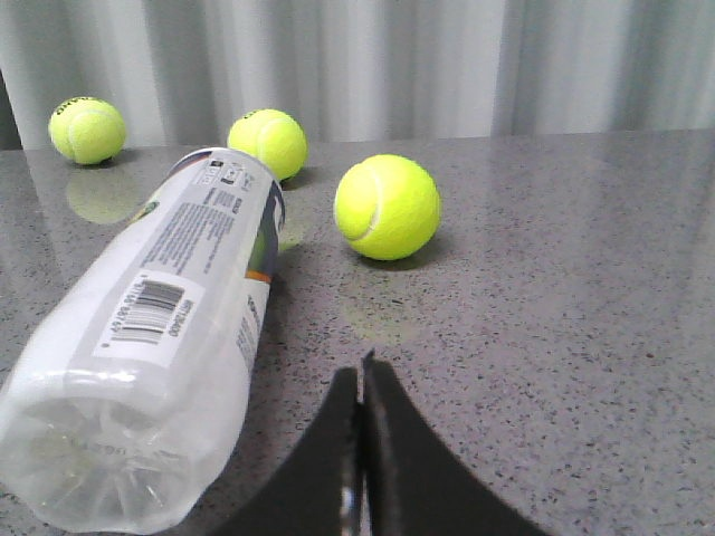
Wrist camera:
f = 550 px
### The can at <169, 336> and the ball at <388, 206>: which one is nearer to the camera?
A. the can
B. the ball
A

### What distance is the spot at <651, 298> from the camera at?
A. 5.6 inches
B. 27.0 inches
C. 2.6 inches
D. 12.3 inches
D

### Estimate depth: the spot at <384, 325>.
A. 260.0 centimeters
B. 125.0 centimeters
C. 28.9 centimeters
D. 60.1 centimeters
C

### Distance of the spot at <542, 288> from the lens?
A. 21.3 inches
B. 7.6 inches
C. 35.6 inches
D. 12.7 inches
D

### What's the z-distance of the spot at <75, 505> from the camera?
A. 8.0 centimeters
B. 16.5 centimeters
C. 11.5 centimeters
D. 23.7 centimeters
B

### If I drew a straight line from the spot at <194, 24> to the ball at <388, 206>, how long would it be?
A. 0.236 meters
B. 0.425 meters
B

